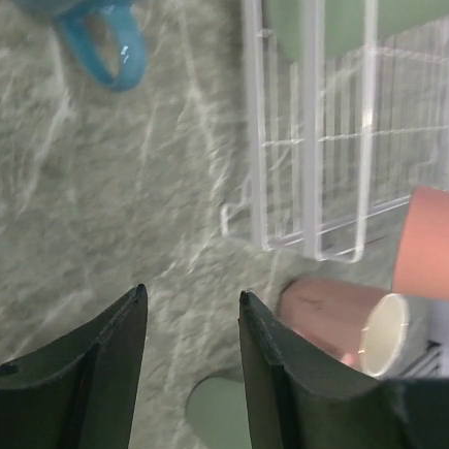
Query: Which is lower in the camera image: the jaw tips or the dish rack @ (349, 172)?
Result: the jaw tips
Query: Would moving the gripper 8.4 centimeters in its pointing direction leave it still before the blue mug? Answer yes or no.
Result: yes
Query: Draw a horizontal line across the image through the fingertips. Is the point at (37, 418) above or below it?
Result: below
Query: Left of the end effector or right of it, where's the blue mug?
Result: left
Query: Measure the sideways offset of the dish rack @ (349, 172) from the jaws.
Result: right by 17.6 centimeters
